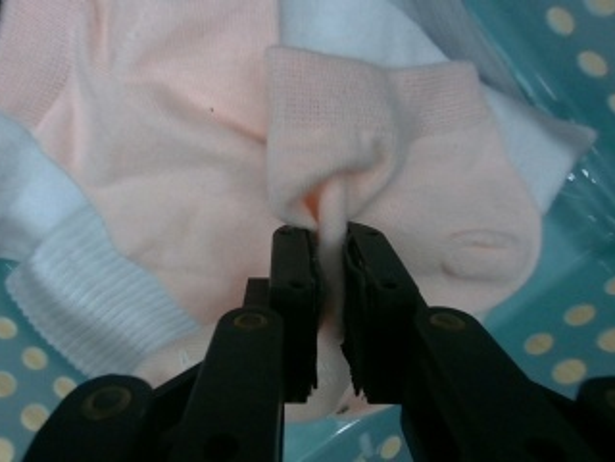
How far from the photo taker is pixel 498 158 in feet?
0.328

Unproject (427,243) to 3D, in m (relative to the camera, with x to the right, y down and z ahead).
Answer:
(0.027, 0.003, 0.096)

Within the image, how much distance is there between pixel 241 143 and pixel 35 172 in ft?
0.282

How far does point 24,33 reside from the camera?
0.352ft

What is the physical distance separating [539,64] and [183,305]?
0.134m

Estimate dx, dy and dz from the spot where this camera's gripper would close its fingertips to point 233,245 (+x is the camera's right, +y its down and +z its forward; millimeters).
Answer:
(-25, -2, 11)

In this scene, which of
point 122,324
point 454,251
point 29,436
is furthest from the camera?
point 122,324

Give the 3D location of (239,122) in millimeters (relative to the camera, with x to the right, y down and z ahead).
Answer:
(-18, -29, 109)

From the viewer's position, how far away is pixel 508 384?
5.8 centimetres

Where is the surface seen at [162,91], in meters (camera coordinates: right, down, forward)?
(-0.037, -0.035, 0.104)

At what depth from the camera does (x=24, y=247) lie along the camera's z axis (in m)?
0.148

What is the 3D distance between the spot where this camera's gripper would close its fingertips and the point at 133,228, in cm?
5.8

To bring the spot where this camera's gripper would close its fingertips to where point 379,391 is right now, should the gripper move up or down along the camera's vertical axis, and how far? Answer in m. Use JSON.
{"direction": "down", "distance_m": 0.025}

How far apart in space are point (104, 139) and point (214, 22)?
0.045 m

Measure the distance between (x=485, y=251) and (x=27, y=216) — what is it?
5.92 inches

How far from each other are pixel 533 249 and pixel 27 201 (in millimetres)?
160

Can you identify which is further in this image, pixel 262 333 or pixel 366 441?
pixel 366 441

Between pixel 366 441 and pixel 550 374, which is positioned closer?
pixel 550 374

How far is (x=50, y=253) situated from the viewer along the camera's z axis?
0.138m

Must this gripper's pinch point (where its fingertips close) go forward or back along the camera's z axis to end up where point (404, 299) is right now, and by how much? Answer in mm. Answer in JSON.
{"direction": "back", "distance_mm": 36}

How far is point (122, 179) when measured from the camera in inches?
4.72

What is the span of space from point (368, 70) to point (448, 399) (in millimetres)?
64

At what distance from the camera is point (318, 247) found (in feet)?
0.320

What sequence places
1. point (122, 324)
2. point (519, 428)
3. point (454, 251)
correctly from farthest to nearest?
1. point (122, 324)
2. point (454, 251)
3. point (519, 428)

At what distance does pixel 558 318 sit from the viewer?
13.8 cm

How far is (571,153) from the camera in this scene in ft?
0.398
